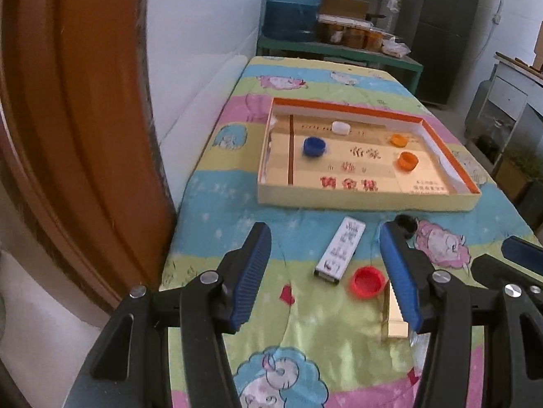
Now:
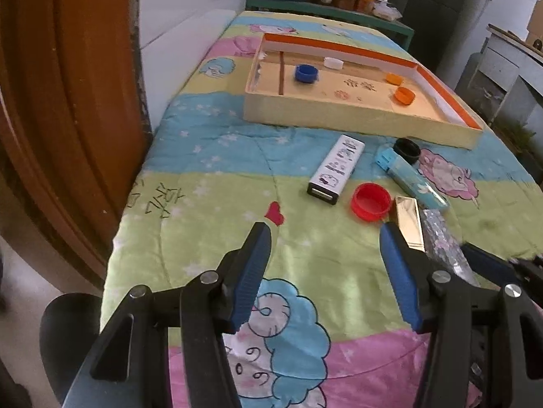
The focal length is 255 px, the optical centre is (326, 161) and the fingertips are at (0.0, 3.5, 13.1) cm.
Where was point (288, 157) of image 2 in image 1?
[298, 243]
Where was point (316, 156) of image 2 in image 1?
[322, 241]
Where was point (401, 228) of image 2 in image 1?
[389, 307]
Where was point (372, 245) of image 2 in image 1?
[365, 319]
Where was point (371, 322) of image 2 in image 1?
[361, 379]
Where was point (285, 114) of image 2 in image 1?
[295, 197]
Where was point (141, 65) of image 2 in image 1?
[160, 157]
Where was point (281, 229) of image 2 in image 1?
[292, 308]
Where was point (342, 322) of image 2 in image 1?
[338, 379]
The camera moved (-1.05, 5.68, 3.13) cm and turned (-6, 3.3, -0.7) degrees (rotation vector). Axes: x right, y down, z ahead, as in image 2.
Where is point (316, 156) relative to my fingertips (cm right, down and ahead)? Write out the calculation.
In image 1: (322, 241)
Lens distortion: small
Without the rotation = (322, 241) rotated by (6, -3.3, 0.7) degrees = (307, 213)
Parallax in y = 213 - 156 = 57 px
Pixels from centre = 213 - 161 = 52 px
Depth = (focal length * move down - pixels from centre * move ahead) / parallax = (255 * 5.68 - 52 * 3.13) / 57 = (1448.4 - 162.76) / 57 = 1285.64 / 57 = 22.6 cm
Right of the camera = (x - centre x) * depth / focal length = (316 - 326) * 22.6 / 255 = -0.9 cm
Down from the camera = (y - centre y) * depth / focal length = (156 - 161) * 22.6 / 255 = -0.4 cm
Offset = (right, down, depth) - fingertips = (-0.9, -0.4, 22.6) - (0.0, 3.5, 13.1) = (-0.9, -3.9, 9.5) cm
Between the fingers? no
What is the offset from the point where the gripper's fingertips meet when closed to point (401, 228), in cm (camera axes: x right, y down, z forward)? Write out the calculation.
In image 1: (389, 307)
Lens distortion: too large to triangulate
Estimated depth: about 16.7 cm
Right of the camera: about 5.2 cm
Down from the camera: about 4.7 cm
Offset = (right, down, depth) - fingertips = (5.2, 4.7, 16.7) - (0.0, 3.5, 13.1) = (5.2, 1.2, 3.6) cm
Between the fingers? no
